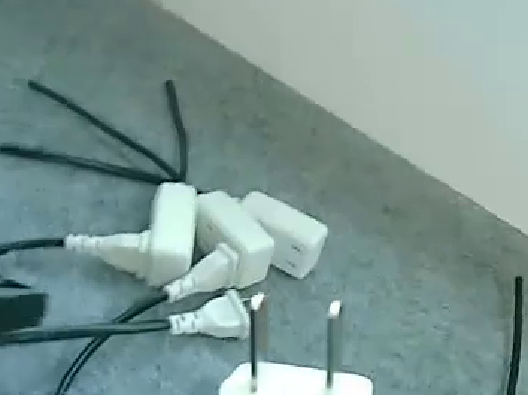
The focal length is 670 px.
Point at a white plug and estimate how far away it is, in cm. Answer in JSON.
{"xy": [224, 221], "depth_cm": 33.5}
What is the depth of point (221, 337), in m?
0.321
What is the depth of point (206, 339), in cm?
31.8
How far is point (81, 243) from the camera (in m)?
0.313
